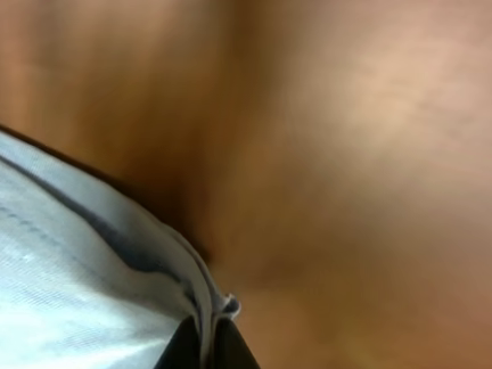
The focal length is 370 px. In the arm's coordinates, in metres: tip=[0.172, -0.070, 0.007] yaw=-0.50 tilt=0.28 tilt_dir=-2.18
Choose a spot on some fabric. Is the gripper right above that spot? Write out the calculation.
Fabric: at (25, 286)
Going straight down, the gripper lands at: (207, 296)
Gap right in the image ≈ -0.052 m
Gap up in the image ≈ 0.001 m
Image right, in the arm's axes = (cos(yaw), sin(yaw)) = (cos(-0.50), sin(-0.50)) = (0.878, -0.479)
Image up, in the arm's axes = (-sin(yaw), cos(yaw)) = (0.479, 0.878)
Move = gap right * image right + gap up * image up = -0.052 * (0.878, -0.479) + 0.001 * (0.479, 0.878) = (-0.045, 0.026) m
Goal = tip + move = (0.172, -0.070) + (-0.045, 0.026) = (0.127, -0.044) m
Length of the move = sqrt((-0.045)^2 + 0.026^2) = 0.052 m
Lined up (within 0.02 m)? 0.052 >= 0.02, so no
